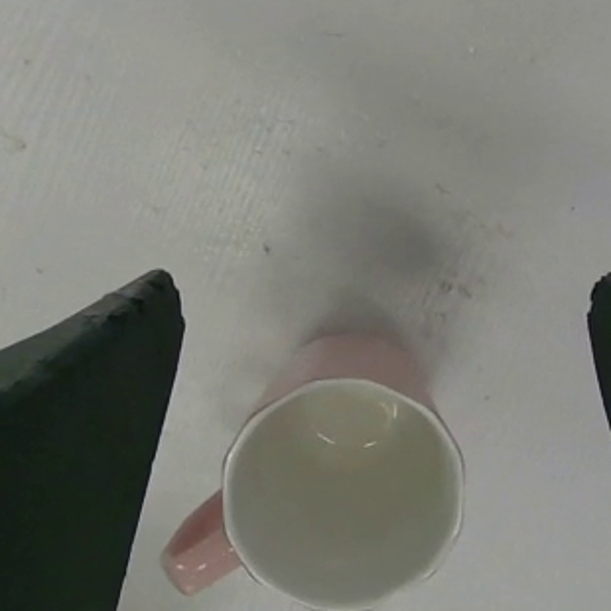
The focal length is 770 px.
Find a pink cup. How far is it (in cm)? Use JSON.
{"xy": [339, 456], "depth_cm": 35.5}
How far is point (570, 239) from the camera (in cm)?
37.3
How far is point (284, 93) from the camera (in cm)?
36.5
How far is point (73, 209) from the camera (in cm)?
36.3
